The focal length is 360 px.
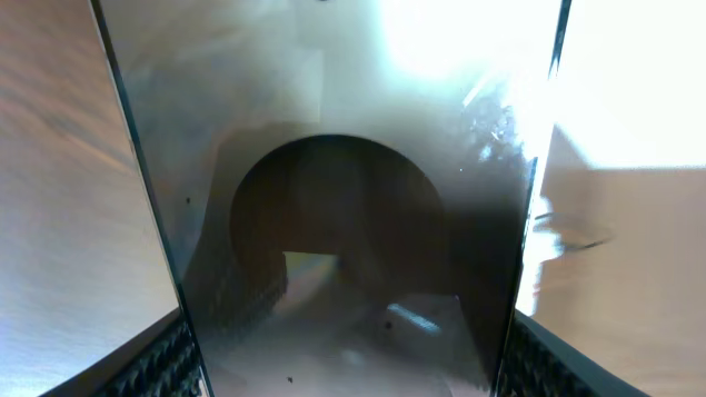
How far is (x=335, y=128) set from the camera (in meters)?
0.072

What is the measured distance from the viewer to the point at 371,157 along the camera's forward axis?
0.244 feet

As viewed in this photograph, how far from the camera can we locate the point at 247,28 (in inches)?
2.56

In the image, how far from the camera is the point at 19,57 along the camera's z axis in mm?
208

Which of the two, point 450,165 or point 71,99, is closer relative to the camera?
point 450,165

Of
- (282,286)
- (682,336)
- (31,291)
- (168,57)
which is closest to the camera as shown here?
(168,57)

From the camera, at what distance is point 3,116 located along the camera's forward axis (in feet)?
0.672

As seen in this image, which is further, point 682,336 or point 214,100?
point 682,336

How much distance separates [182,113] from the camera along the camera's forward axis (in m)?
0.072

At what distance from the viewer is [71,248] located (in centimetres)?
22.7

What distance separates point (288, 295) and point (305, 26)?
6.0 centimetres

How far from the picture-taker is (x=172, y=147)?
0.075 m

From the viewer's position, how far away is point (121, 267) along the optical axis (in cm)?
24.6

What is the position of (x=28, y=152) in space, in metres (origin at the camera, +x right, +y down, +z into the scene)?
(-0.190, -0.027, 0.212)

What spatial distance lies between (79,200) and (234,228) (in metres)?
0.207

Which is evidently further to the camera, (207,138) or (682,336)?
(682,336)

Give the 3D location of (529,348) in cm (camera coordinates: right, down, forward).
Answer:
(4.1, 3.5, 8.3)

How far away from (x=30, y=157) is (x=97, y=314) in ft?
0.347

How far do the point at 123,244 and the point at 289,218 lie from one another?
0.220 m

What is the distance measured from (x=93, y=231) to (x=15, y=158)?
2.29 inches

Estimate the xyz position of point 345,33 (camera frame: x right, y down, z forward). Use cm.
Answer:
(-0.1, -3.0, 6.5)

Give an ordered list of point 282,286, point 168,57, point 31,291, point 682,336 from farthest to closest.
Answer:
point 682,336 → point 31,291 → point 282,286 → point 168,57

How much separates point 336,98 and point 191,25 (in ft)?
0.095
